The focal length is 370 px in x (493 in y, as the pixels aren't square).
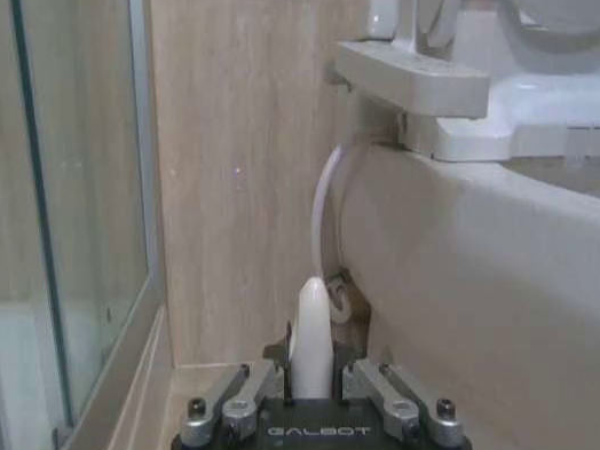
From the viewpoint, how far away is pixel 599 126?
44.0 cm

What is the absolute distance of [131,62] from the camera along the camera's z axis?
0.677m

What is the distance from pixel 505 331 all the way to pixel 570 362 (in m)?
0.054

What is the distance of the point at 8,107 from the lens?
1.156ft

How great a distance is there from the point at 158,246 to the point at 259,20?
374mm

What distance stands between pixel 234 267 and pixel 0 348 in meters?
0.443

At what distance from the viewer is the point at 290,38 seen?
28.12 inches

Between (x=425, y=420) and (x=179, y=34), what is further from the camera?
(x=179, y=34)

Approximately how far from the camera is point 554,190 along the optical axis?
0.310 meters

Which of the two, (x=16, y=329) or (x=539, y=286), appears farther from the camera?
(x=16, y=329)

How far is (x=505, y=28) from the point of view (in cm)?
44.6

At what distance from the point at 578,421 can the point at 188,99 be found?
660 mm

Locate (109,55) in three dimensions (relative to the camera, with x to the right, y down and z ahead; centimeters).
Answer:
(-32.0, -21.2, 61.6)

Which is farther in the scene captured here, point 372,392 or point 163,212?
point 163,212

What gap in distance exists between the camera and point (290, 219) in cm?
76.2

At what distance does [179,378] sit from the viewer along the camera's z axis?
0.727m

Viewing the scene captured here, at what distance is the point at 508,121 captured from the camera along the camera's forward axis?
0.426m

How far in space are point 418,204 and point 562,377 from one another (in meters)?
0.191

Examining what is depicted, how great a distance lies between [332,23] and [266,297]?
1.415 feet

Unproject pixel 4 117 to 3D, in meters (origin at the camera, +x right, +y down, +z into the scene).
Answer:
(-0.281, -0.076, 0.346)

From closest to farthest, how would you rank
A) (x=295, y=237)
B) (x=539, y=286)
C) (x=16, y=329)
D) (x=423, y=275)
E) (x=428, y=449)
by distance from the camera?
1. (x=428, y=449)
2. (x=539, y=286)
3. (x=16, y=329)
4. (x=423, y=275)
5. (x=295, y=237)

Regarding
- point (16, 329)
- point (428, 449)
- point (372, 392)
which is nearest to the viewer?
point (428, 449)

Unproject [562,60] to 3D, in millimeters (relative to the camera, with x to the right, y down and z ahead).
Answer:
(326, -154, 465)
